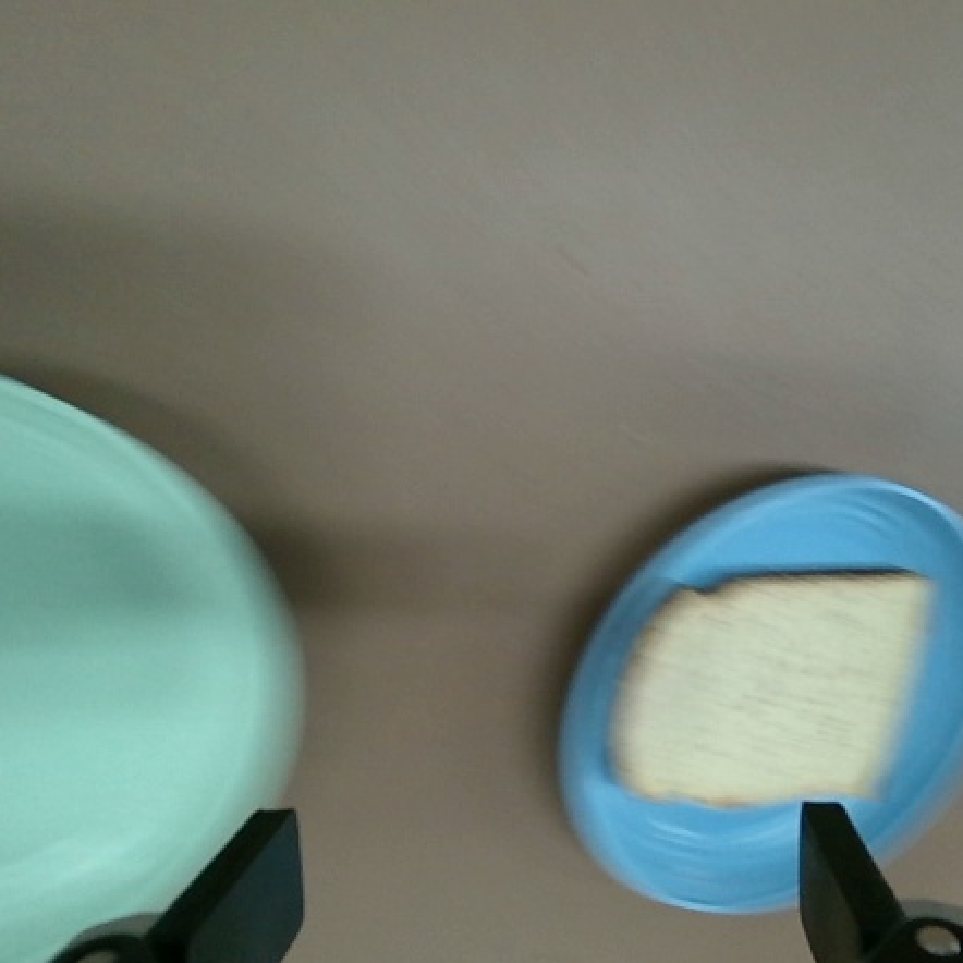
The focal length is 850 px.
Q1. Which side of the fingers is the slice located at 778,689 on, and how far over?
A1. 8.1 cm right or so.

Q2. Is the plate located at 624,811 leftward or rightward of the gripper?
A2. I'd say right.

Q3. How far does the hand need to go straight ahead to be even with the plate located at 624,811?
A3. Around 17.2 cm to go.

